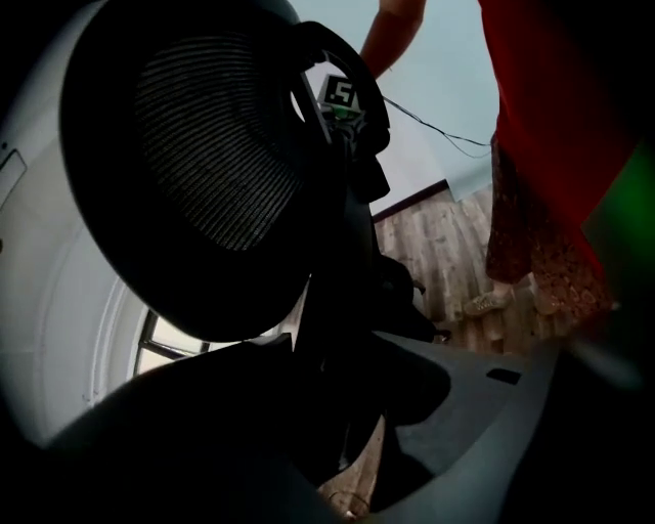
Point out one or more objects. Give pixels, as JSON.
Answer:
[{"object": "mesh backrest", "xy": [205, 175]}]

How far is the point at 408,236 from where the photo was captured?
1.101 meters

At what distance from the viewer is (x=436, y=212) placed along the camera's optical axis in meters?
0.972

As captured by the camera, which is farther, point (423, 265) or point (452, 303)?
point (423, 265)

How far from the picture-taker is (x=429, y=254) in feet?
2.986

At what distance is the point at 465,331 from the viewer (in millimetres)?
571

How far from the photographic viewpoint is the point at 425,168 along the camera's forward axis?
0.884 metres

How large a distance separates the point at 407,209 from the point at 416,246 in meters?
0.395

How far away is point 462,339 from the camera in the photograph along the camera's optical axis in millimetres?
566

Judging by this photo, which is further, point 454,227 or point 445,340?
point 454,227

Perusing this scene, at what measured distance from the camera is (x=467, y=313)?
59.8 cm

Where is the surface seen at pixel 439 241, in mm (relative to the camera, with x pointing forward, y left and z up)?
(882, -740, 132)

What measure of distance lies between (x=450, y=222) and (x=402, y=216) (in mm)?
436

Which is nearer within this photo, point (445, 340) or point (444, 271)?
point (445, 340)

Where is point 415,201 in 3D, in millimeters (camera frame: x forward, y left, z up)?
(1137, -731, 499)

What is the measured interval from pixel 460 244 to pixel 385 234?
0.638 metres

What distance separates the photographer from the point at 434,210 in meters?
0.992

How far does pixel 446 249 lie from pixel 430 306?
14.64 inches
